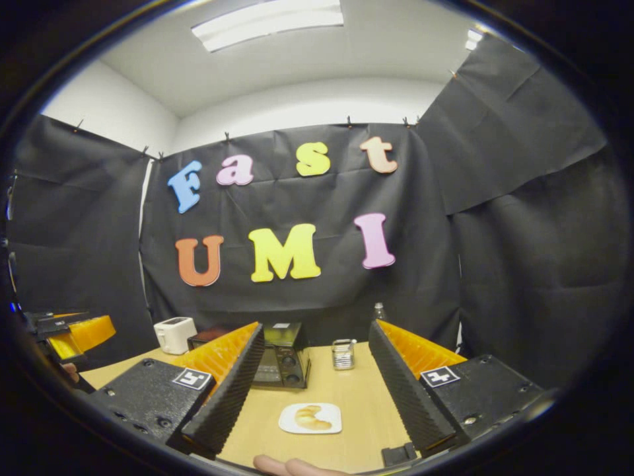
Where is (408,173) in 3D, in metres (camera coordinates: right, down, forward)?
(0.523, -0.420, 1.088)

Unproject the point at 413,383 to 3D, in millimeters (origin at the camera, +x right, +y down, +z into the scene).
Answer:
(43, 72, 65)

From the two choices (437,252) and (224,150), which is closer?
(437,252)

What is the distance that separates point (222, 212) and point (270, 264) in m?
0.469

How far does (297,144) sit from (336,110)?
973mm

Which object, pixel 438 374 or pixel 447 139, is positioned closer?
pixel 438 374

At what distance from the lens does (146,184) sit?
1.222 metres

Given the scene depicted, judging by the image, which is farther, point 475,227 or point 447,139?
point 447,139

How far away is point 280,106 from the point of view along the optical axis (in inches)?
73.59

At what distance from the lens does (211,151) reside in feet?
4.271

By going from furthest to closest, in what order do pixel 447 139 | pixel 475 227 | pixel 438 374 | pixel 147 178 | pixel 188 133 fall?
pixel 188 133, pixel 147 178, pixel 447 139, pixel 475 227, pixel 438 374

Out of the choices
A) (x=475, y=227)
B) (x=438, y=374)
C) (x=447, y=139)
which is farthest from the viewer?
(x=447, y=139)

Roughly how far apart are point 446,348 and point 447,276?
1.462 feet

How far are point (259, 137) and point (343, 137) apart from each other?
0.573 meters

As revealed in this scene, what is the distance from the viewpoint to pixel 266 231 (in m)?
1.136

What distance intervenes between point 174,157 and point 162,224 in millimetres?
660

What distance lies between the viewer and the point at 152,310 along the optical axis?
1.023 meters

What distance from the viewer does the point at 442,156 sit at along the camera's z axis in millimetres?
968

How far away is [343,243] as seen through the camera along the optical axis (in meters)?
1.065

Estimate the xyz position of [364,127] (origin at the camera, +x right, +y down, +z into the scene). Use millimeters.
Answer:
(331, -881, 1279)

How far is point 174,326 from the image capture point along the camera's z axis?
712 mm

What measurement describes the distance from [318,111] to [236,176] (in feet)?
4.160

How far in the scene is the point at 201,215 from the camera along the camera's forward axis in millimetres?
1176
